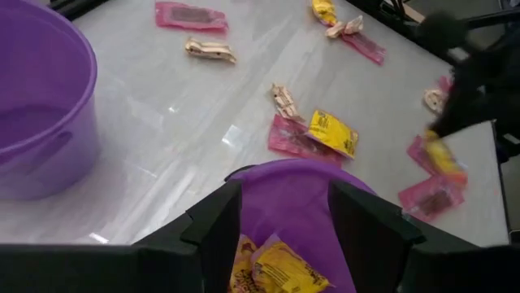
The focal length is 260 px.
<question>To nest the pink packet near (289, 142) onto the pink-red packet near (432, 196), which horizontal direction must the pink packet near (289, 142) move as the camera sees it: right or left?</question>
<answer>right</answer>
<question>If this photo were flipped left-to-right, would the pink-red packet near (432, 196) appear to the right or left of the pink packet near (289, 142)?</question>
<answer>left</answer>
